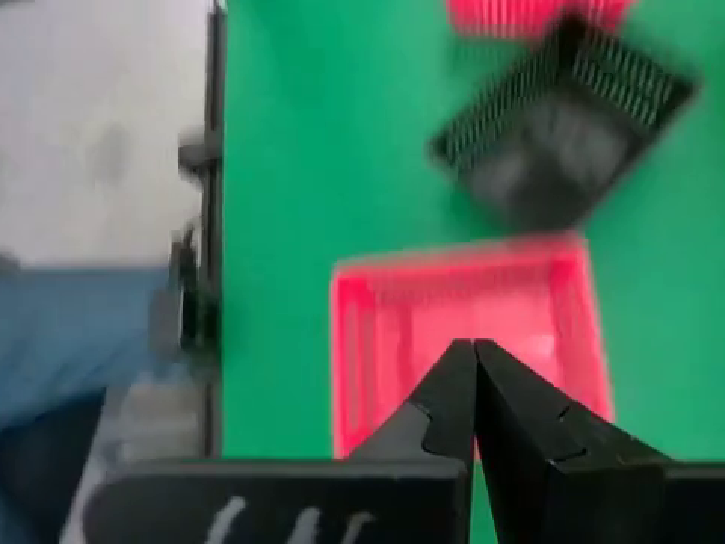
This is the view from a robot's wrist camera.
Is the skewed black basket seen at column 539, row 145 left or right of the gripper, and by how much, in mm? right 73 mm
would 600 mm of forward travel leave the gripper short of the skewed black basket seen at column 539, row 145 no
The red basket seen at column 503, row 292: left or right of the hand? right
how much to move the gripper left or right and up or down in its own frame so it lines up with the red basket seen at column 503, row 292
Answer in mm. right 42 mm / down 73 mm
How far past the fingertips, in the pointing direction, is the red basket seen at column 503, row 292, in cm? 21.0 cm
